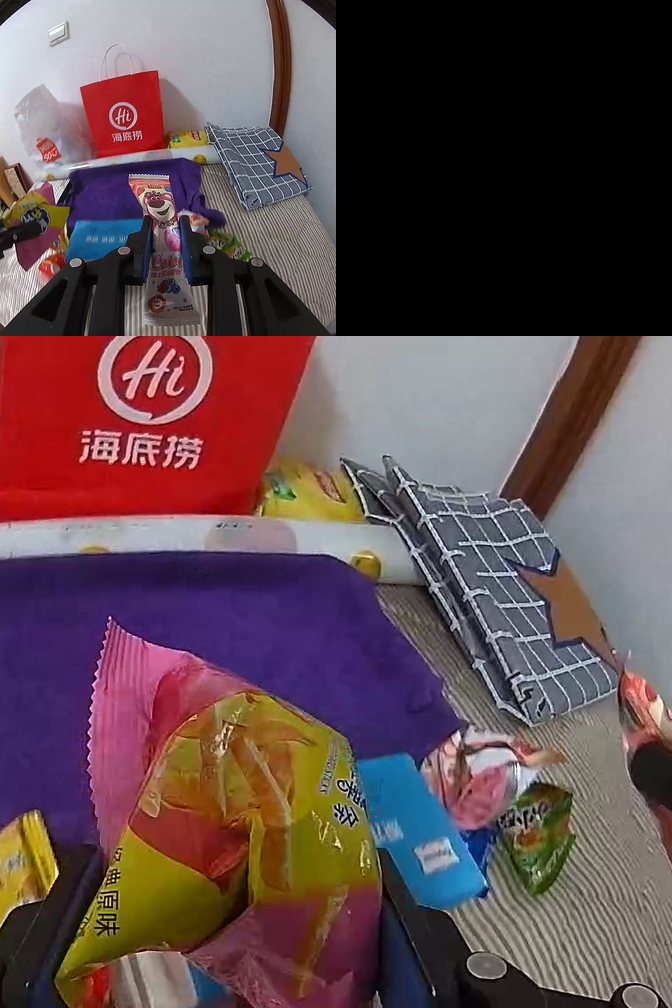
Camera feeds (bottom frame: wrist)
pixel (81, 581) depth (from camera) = 34.7 cm
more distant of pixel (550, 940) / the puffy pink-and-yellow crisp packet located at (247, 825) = Pixel (550, 940)
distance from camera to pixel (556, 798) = 32.9 cm
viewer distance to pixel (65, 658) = 31.2 cm
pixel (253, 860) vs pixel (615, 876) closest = Pixel (253, 860)
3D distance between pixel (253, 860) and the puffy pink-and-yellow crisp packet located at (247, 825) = 0.6 cm
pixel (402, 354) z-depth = 54.0 cm
